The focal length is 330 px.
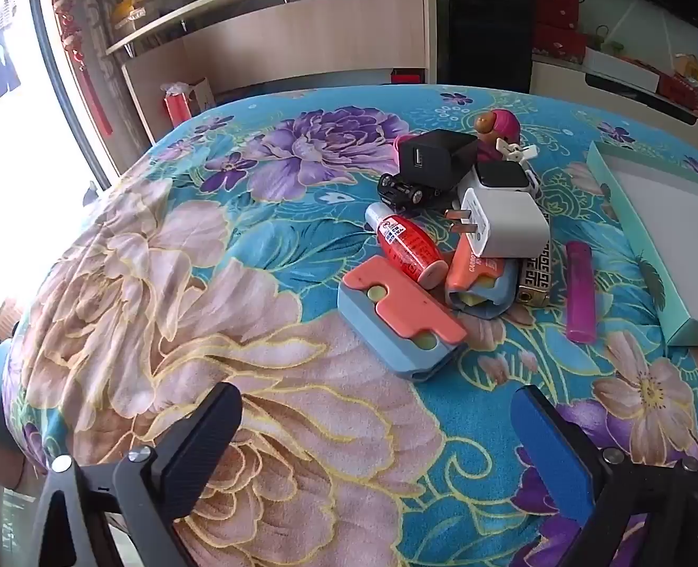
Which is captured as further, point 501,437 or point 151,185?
point 151,185

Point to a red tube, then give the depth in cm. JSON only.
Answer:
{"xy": [410, 247], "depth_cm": 18.6}

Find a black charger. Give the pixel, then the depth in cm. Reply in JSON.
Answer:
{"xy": [436, 159], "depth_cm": 19.7}

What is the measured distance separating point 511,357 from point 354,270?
0.098 meters

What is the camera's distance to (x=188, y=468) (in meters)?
0.067

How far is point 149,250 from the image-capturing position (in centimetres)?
25.2

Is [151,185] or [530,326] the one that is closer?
[530,326]

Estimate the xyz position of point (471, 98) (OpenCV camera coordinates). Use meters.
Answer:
(0.165, -0.260, 0.374)

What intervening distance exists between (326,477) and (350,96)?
18.54 inches

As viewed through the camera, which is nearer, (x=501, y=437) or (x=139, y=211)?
(x=501, y=437)

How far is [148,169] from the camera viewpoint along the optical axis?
0.361m

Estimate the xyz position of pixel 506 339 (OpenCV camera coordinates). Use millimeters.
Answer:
(86, 31, 161)

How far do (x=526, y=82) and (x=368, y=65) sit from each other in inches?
27.76

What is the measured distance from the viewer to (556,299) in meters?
0.171

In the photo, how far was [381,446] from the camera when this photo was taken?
136 mm

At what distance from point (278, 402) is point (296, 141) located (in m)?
0.290

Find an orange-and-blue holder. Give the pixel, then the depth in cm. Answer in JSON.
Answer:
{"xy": [399, 322], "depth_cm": 15.7}

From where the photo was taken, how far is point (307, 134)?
1.159 ft

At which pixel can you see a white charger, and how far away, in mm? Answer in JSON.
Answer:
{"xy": [507, 223], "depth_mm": 158}

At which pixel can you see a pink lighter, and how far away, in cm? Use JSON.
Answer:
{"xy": [580, 290], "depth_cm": 16.3}

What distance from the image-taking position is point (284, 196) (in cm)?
27.2

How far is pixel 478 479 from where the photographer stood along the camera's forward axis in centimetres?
11.7
